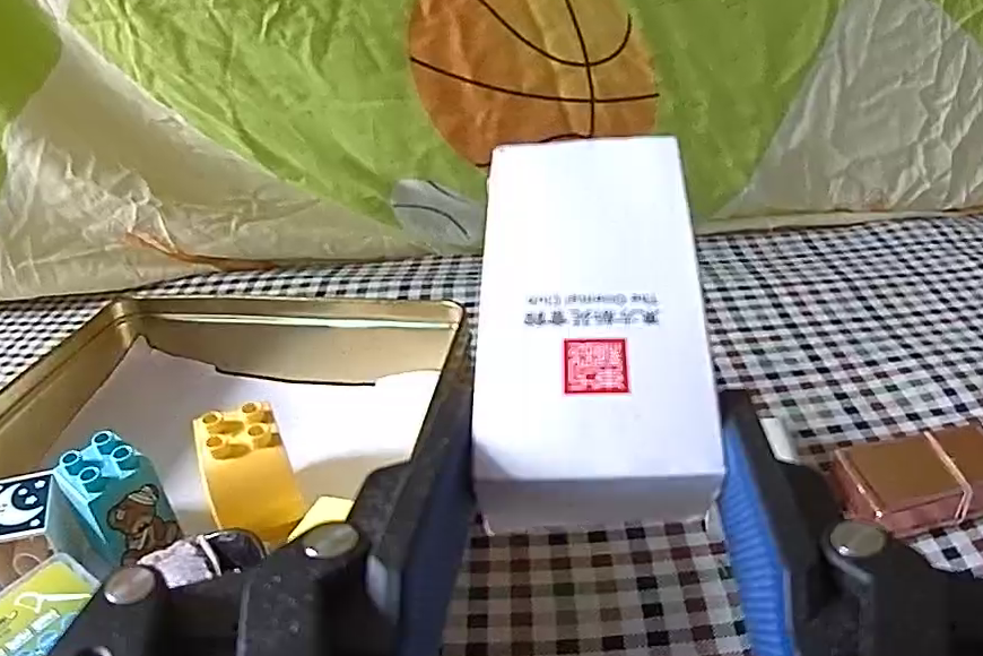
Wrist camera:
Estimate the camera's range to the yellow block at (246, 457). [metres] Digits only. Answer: 0.203
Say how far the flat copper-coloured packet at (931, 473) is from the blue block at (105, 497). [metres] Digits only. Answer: 0.292
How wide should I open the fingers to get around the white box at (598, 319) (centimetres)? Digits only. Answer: 3.9
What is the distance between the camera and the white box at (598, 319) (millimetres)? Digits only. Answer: 119
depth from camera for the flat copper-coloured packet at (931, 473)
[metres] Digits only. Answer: 0.225
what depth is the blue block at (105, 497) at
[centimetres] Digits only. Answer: 17.5
